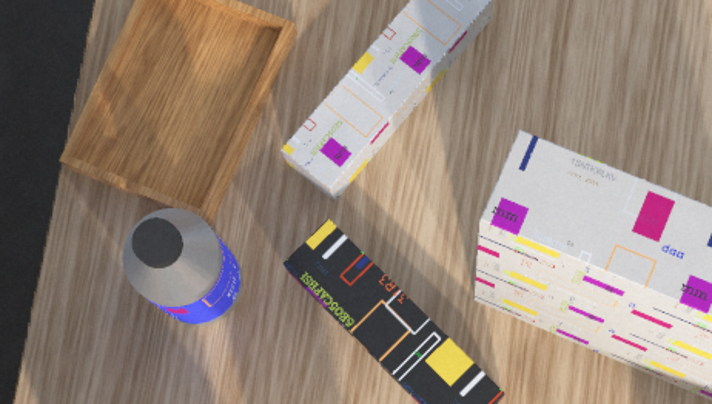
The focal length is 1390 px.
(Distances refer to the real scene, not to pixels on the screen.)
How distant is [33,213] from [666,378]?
612mm

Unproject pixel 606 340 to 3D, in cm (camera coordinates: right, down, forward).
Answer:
(16.6, 9.2, 92.2)

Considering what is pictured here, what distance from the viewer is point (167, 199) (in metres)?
1.011

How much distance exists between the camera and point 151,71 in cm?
105.5

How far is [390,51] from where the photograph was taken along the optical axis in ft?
3.299

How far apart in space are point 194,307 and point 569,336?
26.2 cm

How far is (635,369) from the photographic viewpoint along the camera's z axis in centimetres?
98.2

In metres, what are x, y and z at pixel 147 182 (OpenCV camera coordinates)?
(-0.155, -0.014, 1.036)

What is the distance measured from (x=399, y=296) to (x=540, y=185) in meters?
0.247

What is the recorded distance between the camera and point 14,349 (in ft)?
4.195

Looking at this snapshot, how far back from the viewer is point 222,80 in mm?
1050

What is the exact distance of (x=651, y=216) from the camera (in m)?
0.732

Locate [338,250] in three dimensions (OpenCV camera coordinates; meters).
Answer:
(-0.012, 0.034, 0.976)

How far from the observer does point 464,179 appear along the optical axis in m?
1.022

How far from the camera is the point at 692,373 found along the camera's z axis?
2.967ft

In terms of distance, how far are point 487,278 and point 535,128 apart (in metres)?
0.175
